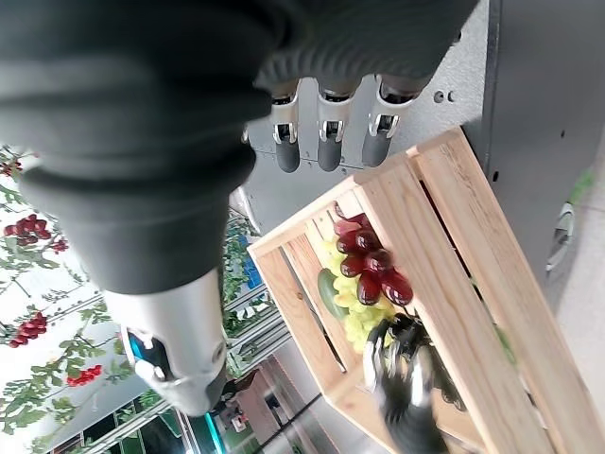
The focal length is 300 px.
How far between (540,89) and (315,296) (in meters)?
0.444

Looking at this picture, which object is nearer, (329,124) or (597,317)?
(329,124)

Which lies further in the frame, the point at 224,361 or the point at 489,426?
the point at 489,426

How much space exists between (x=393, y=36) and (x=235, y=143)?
45mm

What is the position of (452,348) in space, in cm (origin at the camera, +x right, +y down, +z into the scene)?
(13.2, 8.6, 23.9)

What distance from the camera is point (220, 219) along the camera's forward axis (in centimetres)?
6.9

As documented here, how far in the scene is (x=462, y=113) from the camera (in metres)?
0.276

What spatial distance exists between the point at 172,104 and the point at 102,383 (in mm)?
1381

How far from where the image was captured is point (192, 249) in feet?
0.221

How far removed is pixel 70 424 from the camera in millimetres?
1109

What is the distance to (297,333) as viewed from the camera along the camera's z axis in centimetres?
57.4

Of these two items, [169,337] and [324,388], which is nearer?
[169,337]

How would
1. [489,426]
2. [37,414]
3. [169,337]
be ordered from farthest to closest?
[37,414] → [489,426] → [169,337]

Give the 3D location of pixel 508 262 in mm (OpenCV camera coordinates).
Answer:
(202, 19, 273)

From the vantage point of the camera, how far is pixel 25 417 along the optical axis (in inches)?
39.60

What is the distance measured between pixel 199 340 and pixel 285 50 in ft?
0.247

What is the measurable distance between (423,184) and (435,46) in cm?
19.2

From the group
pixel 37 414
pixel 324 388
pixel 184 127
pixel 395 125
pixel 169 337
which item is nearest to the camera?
pixel 184 127

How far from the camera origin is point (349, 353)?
0.591 metres

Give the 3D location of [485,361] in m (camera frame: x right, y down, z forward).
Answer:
(0.166, 0.101, 0.250)

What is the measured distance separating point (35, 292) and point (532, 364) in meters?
1.204

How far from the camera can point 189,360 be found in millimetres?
84

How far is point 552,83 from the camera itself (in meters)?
0.309
